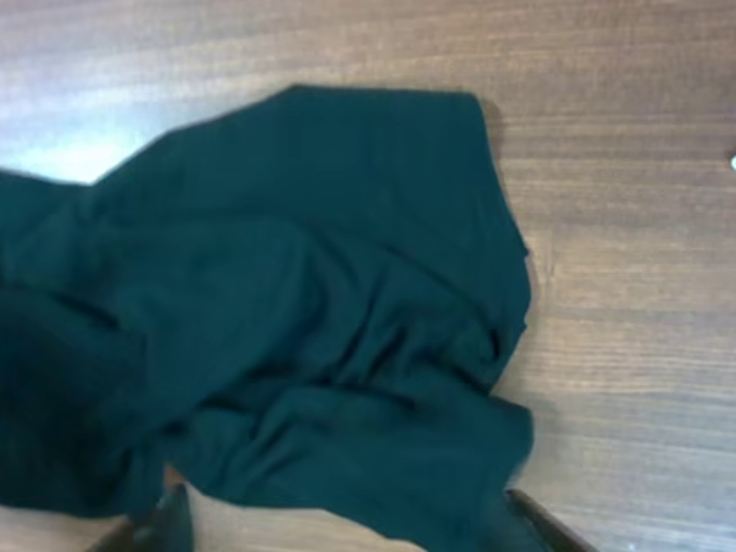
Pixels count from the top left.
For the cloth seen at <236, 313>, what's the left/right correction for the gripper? 8.4 centimeters to the left.
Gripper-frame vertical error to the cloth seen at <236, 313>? 10.2 centimeters down.
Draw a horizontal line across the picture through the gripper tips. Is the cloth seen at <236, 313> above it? Yes.
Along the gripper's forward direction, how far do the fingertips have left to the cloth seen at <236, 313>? 29.2 centimeters.
